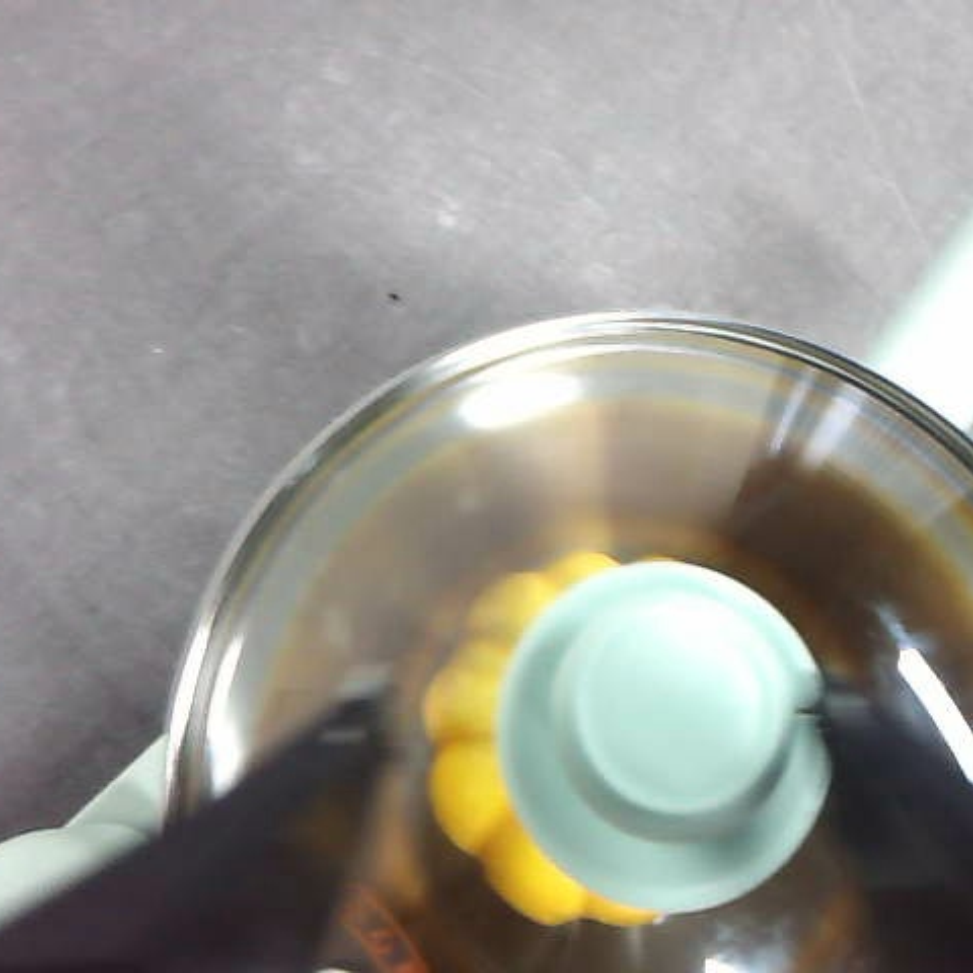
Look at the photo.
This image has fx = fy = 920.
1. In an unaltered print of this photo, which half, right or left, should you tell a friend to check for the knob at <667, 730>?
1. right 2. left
1. right
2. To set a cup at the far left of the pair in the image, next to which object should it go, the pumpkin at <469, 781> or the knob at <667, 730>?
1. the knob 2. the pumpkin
2. the pumpkin
